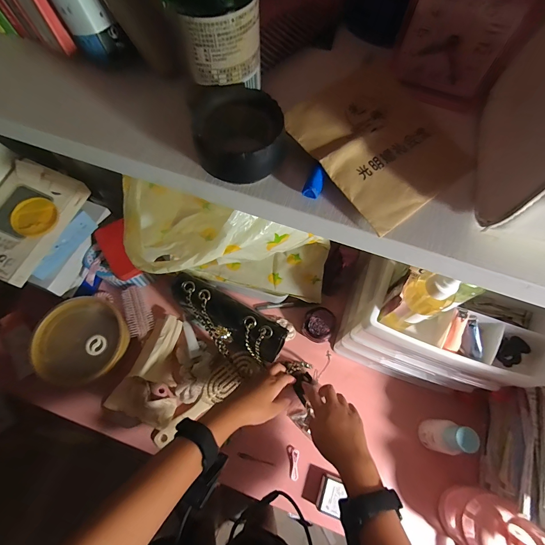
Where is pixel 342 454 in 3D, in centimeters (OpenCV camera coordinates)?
(9.6, 24.9, 42.2)

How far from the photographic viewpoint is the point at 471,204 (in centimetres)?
16.4

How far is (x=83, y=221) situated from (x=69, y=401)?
0.321 metres

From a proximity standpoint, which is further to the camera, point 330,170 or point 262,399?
point 262,399

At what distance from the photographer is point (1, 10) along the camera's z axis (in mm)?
192

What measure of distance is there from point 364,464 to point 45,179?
63.7 cm

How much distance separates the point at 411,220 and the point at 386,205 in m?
0.015

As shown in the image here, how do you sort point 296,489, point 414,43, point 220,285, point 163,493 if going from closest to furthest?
point 414,43 → point 163,493 → point 296,489 → point 220,285

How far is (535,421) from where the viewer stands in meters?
0.419

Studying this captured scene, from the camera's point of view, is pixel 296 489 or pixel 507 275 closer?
pixel 507 275

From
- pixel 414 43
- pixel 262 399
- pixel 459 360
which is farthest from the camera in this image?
pixel 262 399

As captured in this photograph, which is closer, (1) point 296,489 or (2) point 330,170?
(2) point 330,170

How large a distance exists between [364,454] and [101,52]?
1.621ft

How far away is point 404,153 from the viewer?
17.0cm

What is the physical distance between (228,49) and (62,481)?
1497 mm

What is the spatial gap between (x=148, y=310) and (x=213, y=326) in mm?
161

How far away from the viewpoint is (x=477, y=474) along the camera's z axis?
0.530 m

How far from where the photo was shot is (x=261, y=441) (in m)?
0.547

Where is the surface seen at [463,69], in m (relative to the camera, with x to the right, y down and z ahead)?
(0.110, -0.117, 0.177)

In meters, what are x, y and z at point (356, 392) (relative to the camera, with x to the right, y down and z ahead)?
(0.160, 0.229, 0.589)

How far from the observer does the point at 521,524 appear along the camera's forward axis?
38.3cm

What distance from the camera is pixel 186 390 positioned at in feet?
1.837

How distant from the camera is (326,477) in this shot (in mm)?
509
